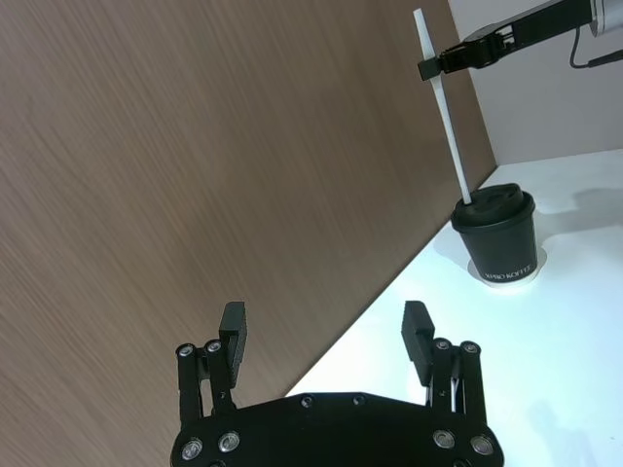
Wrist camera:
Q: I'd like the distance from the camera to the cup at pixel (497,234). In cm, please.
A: 40.9 cm
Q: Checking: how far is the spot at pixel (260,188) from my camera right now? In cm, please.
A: 43.2 cm
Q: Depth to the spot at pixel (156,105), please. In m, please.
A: 0.359 m
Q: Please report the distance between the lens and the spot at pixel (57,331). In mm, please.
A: 311 mm
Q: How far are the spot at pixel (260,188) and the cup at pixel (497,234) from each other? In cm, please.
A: 26.4 cm
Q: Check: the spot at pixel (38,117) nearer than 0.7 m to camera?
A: yes
